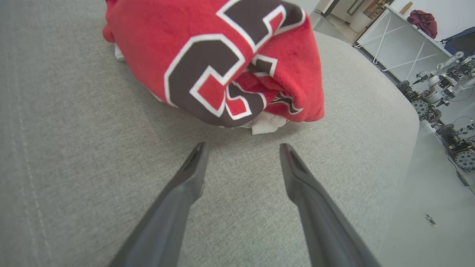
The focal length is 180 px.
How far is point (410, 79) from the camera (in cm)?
281.8
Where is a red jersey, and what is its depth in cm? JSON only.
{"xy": [222, 63], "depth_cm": 9.9}
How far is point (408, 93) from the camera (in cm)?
245.1
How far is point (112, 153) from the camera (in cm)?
12.9
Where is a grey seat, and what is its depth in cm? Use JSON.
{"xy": [74, 148], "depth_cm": 12.5}
